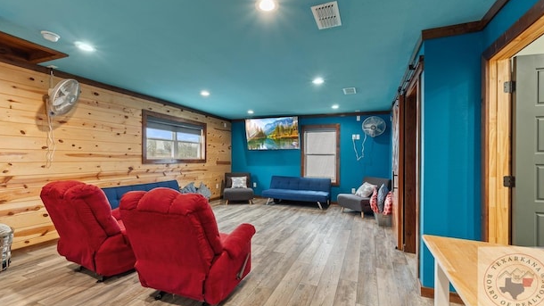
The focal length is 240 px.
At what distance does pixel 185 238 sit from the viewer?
5.70 ft

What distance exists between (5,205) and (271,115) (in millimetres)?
5366

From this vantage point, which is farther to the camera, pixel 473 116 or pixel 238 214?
pixel 238 214

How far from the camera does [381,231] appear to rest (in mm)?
4130

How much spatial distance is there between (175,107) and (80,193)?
3.58 metres

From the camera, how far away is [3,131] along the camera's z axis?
9.37 feet

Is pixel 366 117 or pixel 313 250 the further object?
pixel 366 117

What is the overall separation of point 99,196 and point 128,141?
8.02 feet

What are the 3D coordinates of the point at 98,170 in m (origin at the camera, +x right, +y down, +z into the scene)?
(-2.81, 0.29, 3.87)

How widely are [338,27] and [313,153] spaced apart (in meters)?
4.81

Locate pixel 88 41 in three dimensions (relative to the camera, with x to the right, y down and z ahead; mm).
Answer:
(-1912, -1162, 2503)

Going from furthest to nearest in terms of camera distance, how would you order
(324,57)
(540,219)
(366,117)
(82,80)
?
(366,117)
(82,80)
(324,57)
(540,219)

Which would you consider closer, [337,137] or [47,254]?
[47,254]

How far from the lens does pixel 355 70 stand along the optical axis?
3.26m

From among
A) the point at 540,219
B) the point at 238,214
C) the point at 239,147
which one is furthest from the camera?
the point at 239,147

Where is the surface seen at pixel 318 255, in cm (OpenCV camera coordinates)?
(60, 132, 310)

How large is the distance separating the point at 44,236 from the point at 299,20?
13.9 ft

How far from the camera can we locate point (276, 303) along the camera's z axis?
6.74ft

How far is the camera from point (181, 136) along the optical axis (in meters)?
5.70

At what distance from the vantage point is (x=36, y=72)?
3.18 metres

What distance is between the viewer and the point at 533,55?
2.03 metres

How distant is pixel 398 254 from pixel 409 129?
5.35 ft

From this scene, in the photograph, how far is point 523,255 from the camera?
102 cm
